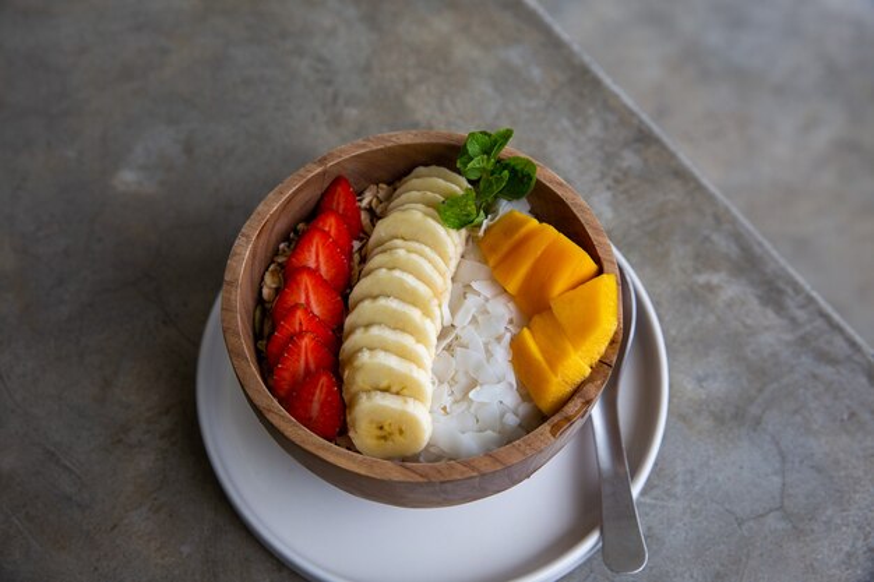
Please estimate how far the metal spoon near 616,462 lies from the smoothie bowl near 420,321. Reply in plain English.
Answer:
approx 0.093 metres
Please estimate how far the wooden bowl near 339,458 lies from the sliced mango near 589,316. Reply in plain English.
Answer:
approx 0.105 metres
Please estimate how far the mint sprig near 486,179 lies from the banana slice near 394,318. Reply in plain English.
Answer:
approx 0.071 metres
Depth estimate for the smoothie bowl near 420,321, please. Reply in plain English.
Answer:
Roughly 0.501 metres.
